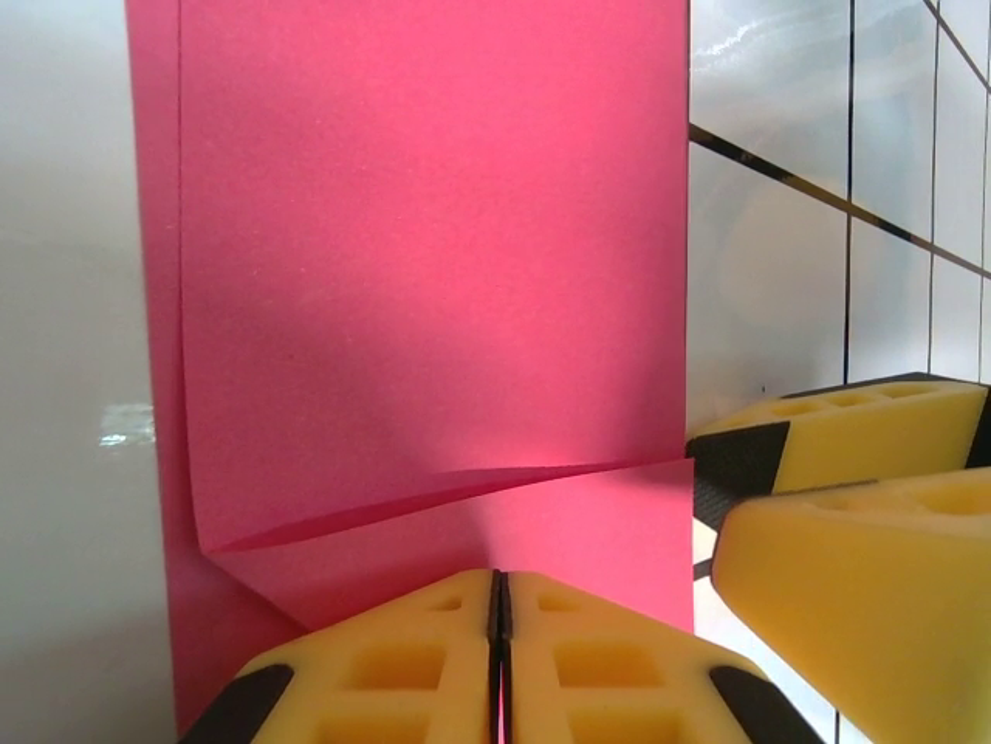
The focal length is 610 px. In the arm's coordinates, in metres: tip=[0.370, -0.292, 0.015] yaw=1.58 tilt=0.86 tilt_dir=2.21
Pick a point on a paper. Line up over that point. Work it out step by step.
Paper: pixel (414, 251)
Where the gripper would land: (478, 589)
Offset right in the image ≈ -0.013 m
Offset up in the image ≈ 0.052 m
Image right, in the arm's axes = (cos(yaw), sin(yaw)) = (cos(1.58), sin(1.58)) = (-0.009, 1.000)
Image up, in the arm's axes = (-sin(yaw), cos(yaw)) = (-1.000, -0.009)
Move = offset right × image right + offset up × image up = -0.013 × (-0.009, 1.000) + 0.052 × (-1.000, -0.009) = (-0.052, -0.013) m
New position = tip + move = (0.370, -0.292) + (-0.052, -0.013) = (0.318, -0.305) m
Distance to move = √((-0.052)² + (-0.013)²) = 0.054 m
Lined up before moving (within 0.02 m)? 0.054 ≥ 0.02, so no
